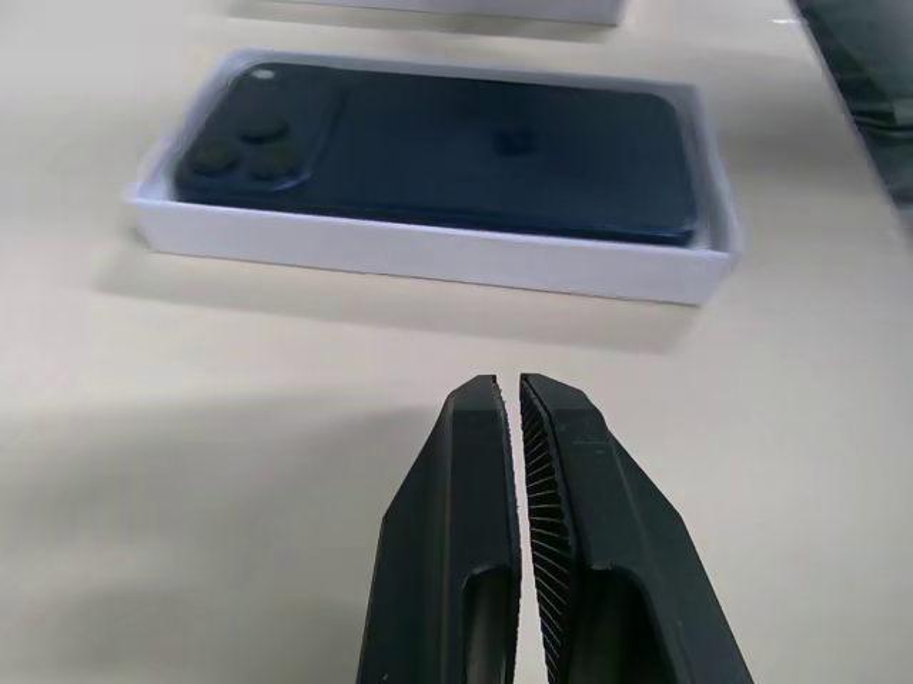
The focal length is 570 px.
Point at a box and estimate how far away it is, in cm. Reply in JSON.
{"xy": [531, 262], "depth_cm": 14.7}
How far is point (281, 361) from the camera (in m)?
0.138
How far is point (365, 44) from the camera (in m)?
0.231
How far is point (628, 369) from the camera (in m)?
0.141
